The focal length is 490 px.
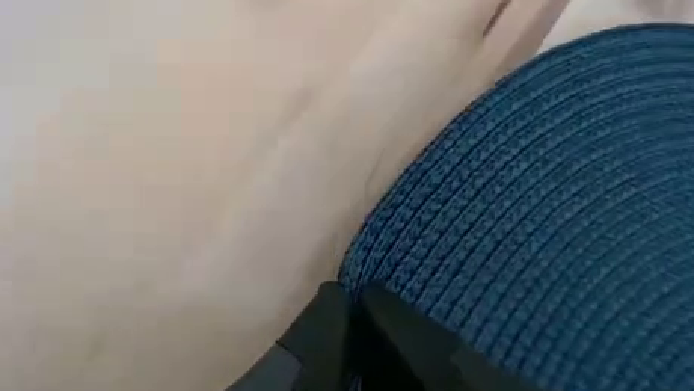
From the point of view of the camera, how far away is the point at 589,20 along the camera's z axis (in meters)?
0.181

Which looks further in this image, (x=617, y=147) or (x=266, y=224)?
(x=617, y=147)

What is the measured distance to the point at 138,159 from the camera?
0.113 metres

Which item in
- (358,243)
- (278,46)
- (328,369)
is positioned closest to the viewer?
(328,369)

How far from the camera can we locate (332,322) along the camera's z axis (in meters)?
0.081

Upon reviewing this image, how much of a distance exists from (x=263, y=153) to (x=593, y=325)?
99 mm

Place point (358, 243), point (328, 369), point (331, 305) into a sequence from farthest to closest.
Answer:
point (358, 243), point (331, 305), point (328, 369)

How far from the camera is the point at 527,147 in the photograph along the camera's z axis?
5.34 inches

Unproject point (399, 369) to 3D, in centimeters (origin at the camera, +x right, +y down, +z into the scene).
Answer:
(0.7, 2.5, 6.9)

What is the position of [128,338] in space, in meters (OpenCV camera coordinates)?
(-0.047, 0.031, 0.100)

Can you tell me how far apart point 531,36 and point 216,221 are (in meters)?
0.121

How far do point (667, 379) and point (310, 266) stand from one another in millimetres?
105

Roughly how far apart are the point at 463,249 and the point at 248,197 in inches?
2.16

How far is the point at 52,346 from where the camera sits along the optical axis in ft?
0.311

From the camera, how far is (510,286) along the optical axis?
0.127 meters

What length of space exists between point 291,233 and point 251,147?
0.024 m

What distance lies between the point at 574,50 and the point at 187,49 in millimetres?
108

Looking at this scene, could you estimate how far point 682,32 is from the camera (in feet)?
0.534

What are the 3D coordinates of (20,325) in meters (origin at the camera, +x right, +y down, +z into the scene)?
(-0.068, 0.027, 0.094)

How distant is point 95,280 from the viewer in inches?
4.00

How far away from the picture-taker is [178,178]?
0.376 feet

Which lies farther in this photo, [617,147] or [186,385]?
[617,147]
